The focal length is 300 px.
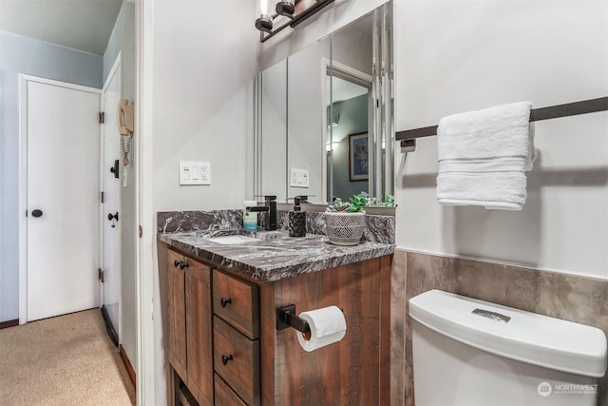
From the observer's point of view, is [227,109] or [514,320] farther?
[227,109]

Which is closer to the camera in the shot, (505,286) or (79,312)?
(505,286)

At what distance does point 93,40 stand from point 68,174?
1.18 metres

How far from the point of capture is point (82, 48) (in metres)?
2.72

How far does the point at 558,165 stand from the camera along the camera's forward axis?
739 mm

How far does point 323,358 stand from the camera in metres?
0.84

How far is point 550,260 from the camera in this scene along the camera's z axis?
753 mm

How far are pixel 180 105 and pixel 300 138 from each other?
0.60 meters

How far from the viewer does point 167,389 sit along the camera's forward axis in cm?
139

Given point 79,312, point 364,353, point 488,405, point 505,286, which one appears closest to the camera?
point 488,405

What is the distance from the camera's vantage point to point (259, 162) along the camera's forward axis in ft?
5.66

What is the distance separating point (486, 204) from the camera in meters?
0.73

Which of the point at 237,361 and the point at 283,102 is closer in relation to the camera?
the point at 237,361

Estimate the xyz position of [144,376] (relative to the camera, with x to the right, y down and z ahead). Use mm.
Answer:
(-713, 774, 1362)

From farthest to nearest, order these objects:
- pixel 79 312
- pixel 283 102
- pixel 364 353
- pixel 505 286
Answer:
pixel 79 312, pixel 283 102, pixel 364 353, pixel 505 286

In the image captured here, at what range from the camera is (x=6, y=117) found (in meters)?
2.42

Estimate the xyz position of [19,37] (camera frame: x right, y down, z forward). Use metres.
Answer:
(-2.33, -1.35, 2.49)

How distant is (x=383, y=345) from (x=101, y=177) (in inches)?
116

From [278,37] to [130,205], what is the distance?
1.31 m

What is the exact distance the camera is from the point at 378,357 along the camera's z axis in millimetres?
1014

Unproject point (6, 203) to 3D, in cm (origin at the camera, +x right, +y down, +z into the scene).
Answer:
(-239, 0, 244)

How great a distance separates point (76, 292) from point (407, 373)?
3006mm

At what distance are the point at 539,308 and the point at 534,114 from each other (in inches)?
18.8
